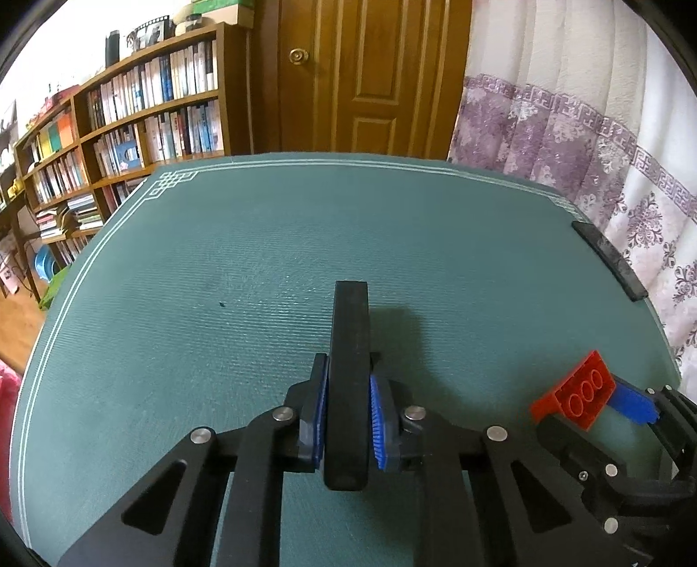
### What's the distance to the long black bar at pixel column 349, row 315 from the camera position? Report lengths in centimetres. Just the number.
12.3

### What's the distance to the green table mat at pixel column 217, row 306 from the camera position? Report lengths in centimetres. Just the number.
17.1

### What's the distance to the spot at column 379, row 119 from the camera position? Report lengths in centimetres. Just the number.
97.2

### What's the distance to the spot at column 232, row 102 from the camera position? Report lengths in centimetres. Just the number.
74.3

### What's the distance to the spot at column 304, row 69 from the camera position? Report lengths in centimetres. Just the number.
80.2

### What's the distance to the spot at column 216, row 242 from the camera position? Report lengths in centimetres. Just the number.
21.8

